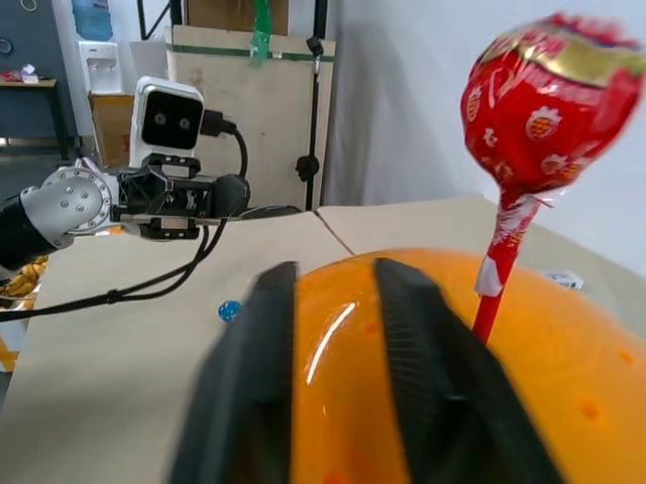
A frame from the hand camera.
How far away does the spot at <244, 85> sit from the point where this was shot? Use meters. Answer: 0.94
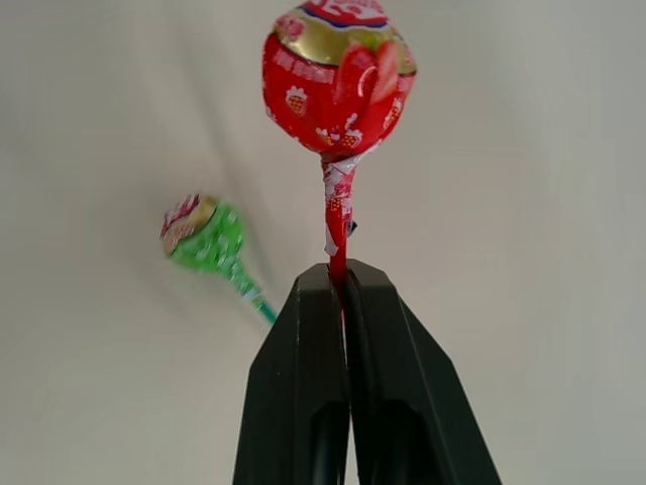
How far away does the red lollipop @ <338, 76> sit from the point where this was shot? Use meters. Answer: 0.07
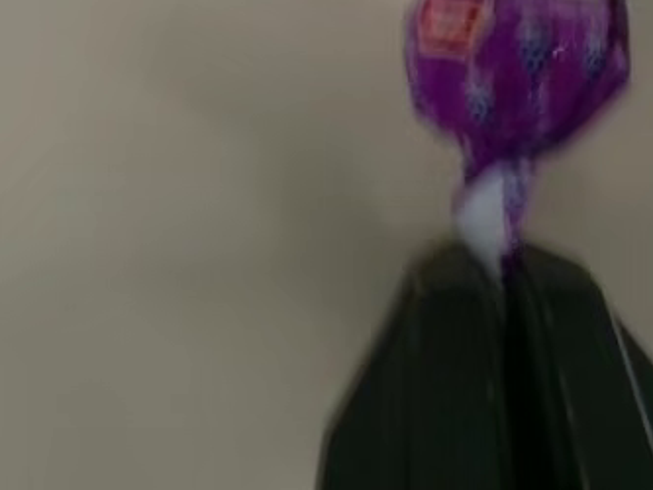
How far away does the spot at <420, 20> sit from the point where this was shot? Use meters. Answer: 0.10
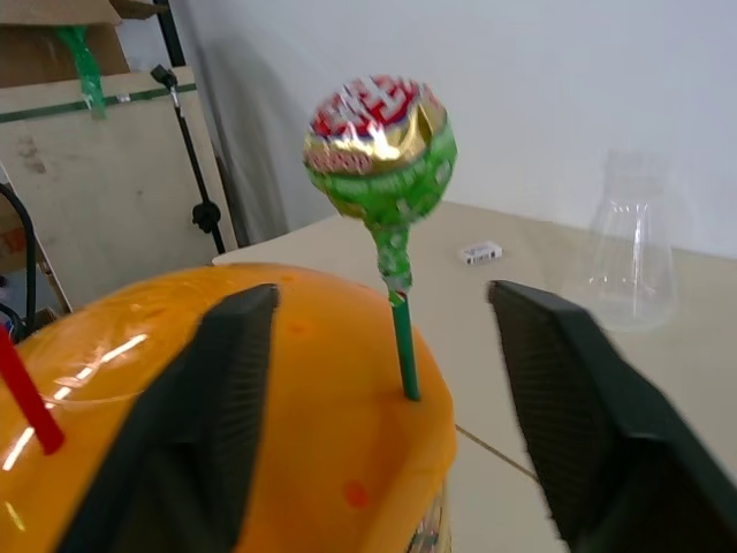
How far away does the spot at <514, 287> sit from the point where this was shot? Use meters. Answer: 0.10
